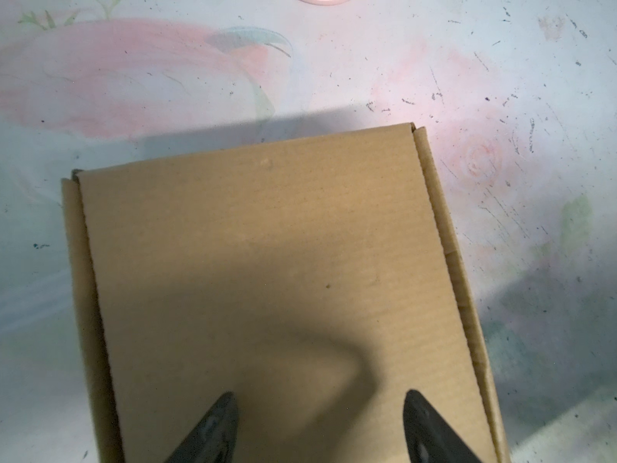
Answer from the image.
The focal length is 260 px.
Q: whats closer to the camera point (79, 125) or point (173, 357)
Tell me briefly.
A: Point (173, 357) is nearer.
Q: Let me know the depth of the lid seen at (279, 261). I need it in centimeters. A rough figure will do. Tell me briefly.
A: About 11 centimeters.
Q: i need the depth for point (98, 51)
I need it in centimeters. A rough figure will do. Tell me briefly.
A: Close to 17 centimeters.
